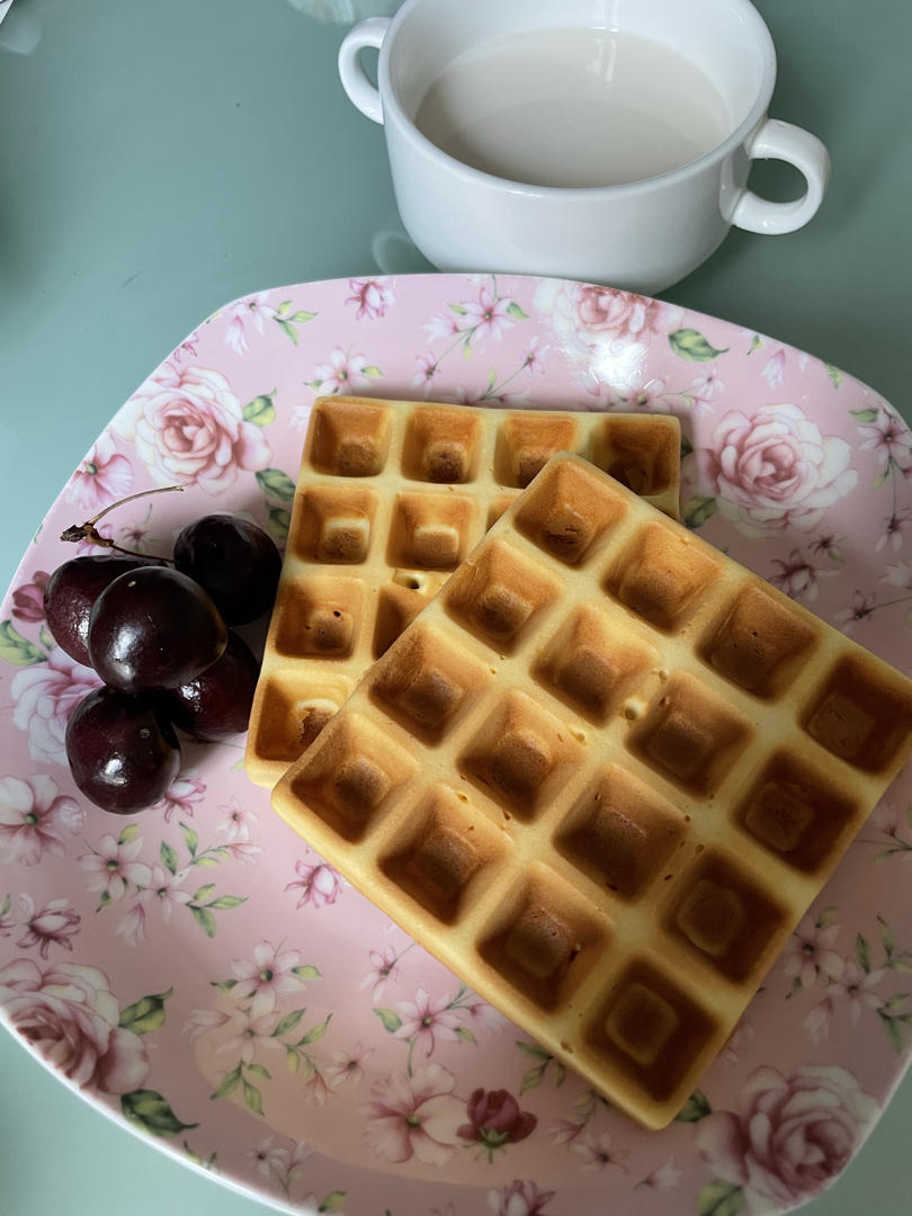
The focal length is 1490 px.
Determine the physical width of the dark red cherry at [153, 629]. No need to be exact. Say it as you would aloud. -> One inch
I need the actual distance from the white milky liquid at [573, 109] to the cherry stem at [107, 541], not the on-screen one. No need to be exact. Say it as you would aloud. -> Seven inches
What's the distance from my viewpoint to the white milky liquid? No need to be exact. Say it as you would aloud. -> Fifteen inches
Tell me the actual length of the white milky liquid. No need to be exact. Say it as you would aloud. -> Three inches
closer one? the dark red cherry at [153, 629] / the waffle at [407, 535] -> The dark red cherry
Whats the length of the waffle at [407, 535]
No need to be exact. Say it as you would aloud. -> Five inches
